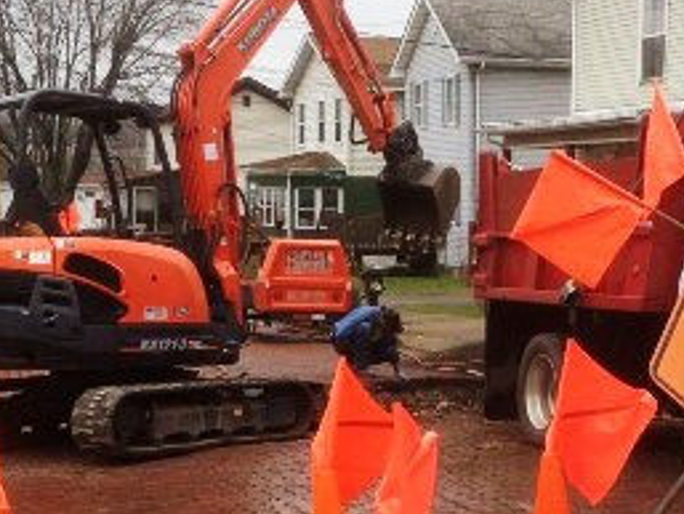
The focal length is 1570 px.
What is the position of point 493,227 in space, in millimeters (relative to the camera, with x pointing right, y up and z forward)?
(1166, 226, 12046)

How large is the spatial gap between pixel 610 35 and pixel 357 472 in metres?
24.0

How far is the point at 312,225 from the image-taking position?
46840 millimetres

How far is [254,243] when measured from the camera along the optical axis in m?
20.3

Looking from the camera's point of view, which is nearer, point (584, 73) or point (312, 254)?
point (312, 254)

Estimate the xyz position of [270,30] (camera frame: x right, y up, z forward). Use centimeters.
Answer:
(-59, 189, 1352)

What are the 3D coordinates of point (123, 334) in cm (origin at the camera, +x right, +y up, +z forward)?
(-155, -56, 1135)

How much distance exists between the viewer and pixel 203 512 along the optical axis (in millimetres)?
9231

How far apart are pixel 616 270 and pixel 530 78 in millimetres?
30330

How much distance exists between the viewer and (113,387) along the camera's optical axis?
11.3 metres

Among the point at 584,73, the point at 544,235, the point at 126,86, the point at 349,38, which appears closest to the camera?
the point at 544,235

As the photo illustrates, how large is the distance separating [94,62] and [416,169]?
1495 inches

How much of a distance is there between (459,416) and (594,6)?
17.9m

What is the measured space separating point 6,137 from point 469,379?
5.05 meters

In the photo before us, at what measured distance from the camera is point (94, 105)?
39.0 ft

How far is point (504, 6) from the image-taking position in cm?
4235

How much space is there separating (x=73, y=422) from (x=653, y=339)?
163 inches

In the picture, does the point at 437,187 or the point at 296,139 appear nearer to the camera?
the point at 437,187

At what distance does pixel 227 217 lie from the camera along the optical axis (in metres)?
12.8

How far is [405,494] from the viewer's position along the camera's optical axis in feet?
16.1

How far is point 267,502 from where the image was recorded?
31.2ft

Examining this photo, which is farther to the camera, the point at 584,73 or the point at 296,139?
the point at 296,139

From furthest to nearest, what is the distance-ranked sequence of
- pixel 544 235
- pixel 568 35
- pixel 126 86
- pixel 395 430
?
pixel 126 86 > pixel 568 35 > pixel 544 235 > pixel 395 430
